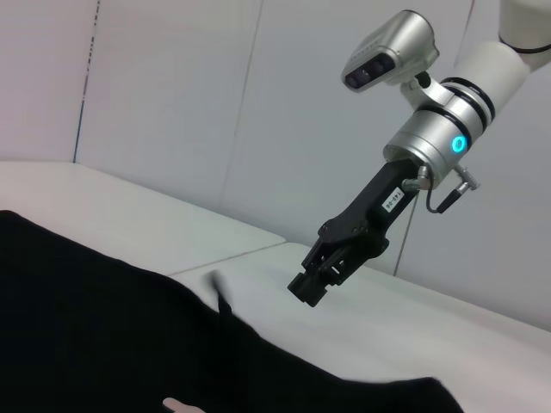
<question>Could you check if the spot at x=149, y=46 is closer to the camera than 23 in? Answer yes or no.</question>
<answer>no</answer>
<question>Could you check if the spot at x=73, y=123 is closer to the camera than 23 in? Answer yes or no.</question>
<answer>no</answer>
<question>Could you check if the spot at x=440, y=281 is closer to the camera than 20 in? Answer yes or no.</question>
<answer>no</answer>
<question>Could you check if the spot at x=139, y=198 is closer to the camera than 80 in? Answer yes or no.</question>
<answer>yes</answer>
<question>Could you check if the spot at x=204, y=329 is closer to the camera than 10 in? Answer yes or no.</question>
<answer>no</answer>
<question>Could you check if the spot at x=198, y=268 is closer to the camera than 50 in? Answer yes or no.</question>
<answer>yes</answer>
